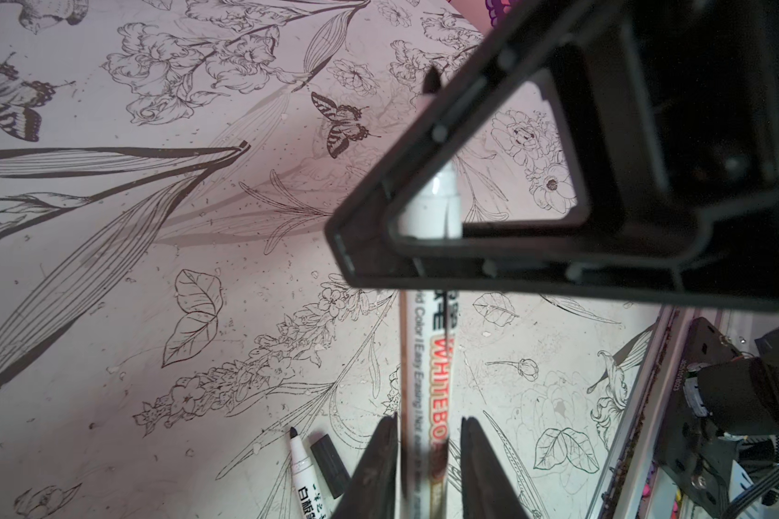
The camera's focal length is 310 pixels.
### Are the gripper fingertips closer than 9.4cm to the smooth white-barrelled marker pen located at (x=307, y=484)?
No

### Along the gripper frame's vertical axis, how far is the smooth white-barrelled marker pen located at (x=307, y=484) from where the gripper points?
11.9cm down

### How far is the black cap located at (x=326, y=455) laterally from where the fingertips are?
6.5cm to the left

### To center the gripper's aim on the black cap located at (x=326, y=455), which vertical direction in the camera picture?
Down

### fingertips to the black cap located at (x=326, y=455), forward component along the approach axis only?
Roughly 7.0cm

